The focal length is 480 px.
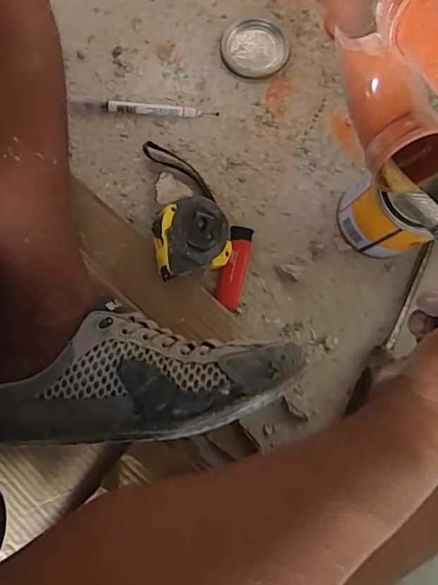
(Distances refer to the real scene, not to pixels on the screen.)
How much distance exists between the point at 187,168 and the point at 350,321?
0.222 metres

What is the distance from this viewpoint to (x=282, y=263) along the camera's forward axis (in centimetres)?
48.6

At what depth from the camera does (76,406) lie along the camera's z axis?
14.93 inches

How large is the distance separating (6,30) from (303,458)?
35.0 centimetres

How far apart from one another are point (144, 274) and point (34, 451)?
186mm

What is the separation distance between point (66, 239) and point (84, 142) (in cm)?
13.5

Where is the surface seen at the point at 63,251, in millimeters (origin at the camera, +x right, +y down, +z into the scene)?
(-134, -38, 404)

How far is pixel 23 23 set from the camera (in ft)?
1.115

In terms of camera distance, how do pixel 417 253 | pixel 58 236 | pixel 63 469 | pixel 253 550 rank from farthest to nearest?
pixel 417 253
pixel 63 469
pixel 58 236
pixel 253 550

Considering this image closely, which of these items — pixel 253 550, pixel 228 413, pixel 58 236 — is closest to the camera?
pixel 253 550

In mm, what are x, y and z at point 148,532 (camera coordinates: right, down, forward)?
(-35, 109, 243)

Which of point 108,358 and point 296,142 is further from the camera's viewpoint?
point 296,142

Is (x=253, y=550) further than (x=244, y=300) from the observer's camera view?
No

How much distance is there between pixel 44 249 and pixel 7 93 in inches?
4.99

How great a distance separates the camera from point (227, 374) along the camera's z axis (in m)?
0.366

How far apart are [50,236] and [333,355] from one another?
0.934 feet

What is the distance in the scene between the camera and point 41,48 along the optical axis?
356 millimetres

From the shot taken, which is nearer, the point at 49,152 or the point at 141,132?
the point at 49,152

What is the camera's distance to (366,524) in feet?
0.779

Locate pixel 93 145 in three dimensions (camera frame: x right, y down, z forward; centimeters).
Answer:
(-13.3, -15.6, 48.3)

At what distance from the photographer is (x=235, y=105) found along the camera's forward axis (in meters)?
0.500

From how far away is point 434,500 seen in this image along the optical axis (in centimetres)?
39.7

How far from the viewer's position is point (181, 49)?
0.499 metres
